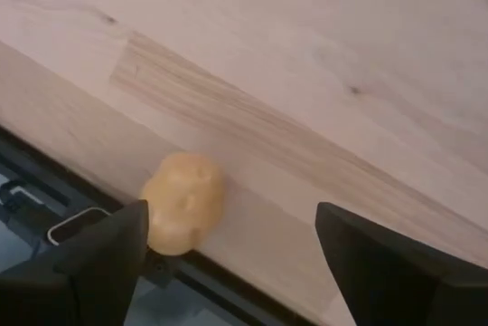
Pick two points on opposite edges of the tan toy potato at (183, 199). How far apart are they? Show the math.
Physical size ≈ 5.1 cm
Opposite edges: (176, 153), (191, 249)
Size in the image = √((191 - 176)² + (249 - 153)²) = 97 px
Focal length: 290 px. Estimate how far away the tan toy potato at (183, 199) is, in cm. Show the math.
Depth = focal length · physical size / size in the image = 290 · 5.1 / 97 = 15.2 cm
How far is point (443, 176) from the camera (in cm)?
15.7
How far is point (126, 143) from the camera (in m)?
0.187
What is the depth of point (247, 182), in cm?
17.6
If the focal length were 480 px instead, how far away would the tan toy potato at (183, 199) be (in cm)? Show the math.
Depth = focal length · physical size / size in the image = 480 · 5.1 / 97 = 25.2 cm
